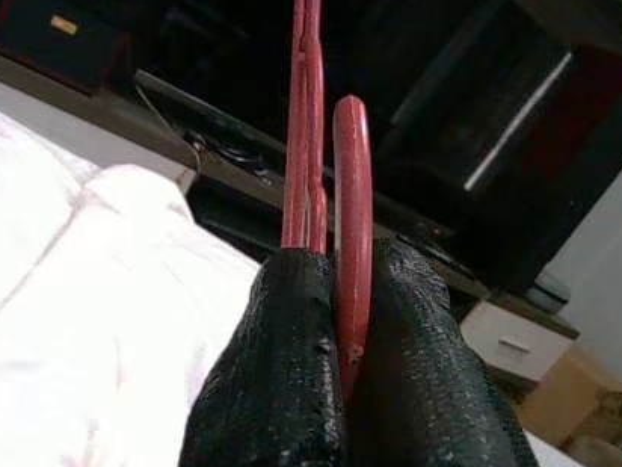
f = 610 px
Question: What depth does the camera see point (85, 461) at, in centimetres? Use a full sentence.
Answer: Point (85, 461) appears at a camera distance of 24.9 centimetres.

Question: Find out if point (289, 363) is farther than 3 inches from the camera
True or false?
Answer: false

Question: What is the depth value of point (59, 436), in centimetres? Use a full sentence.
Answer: Looking through the camera, point (59, 436) is about 24.7 centimetres away.

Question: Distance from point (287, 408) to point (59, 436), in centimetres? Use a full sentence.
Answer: From point (59, 436) to point (287, 408) it is 22.2 centimetres.

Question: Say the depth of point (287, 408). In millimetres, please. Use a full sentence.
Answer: Relative to the camera, point (287, 408) sits at a depth of 60 millimetres.

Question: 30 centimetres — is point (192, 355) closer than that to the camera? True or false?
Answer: false

